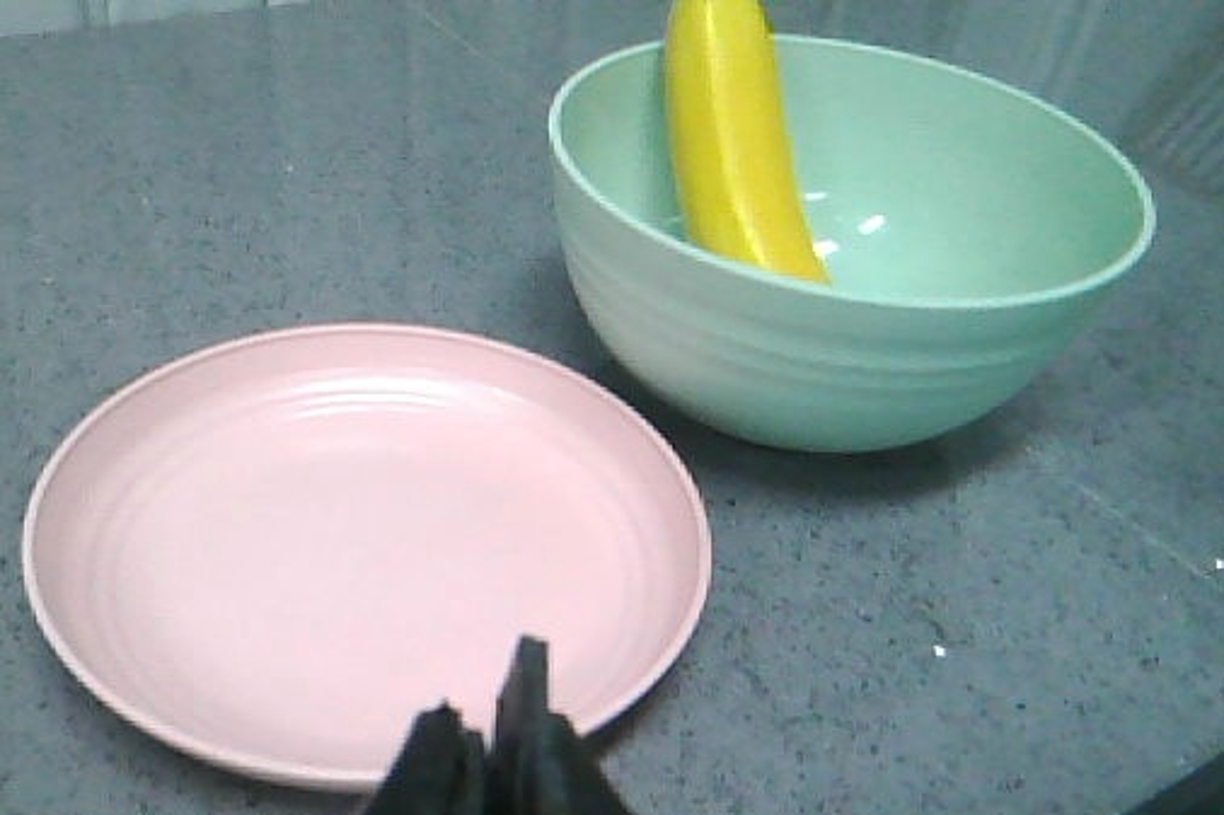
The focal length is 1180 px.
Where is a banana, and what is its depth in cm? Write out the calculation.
Pixel: (731, 155)
Opposite edges: (672, 159), (785, 132)
Apparent size = √((785 − 672)² + (159 − 132)²) = 116 px
Actual size ≈ 4.1 cm
Distance = focal length × actual size / apparent size = 1180 × 4.1 / 116 = 41.7 cm
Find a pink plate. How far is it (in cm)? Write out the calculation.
Pixel: (301, 538)
Opposite edges: (45, 630), (680, 466)
Apparent size = √((680 − 45)² + (630 − 466)²) = 656 px
Actual size ≈ 19.1 cm
Distance = focal length × actual size / apparent size = 1180 × 19.1 / 656 = 34.4 cm
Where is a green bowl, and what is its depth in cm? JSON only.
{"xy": [978, 218], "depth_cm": 45.3}
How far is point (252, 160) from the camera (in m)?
0.565
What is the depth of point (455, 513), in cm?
38.2
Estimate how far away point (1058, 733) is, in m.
0.340
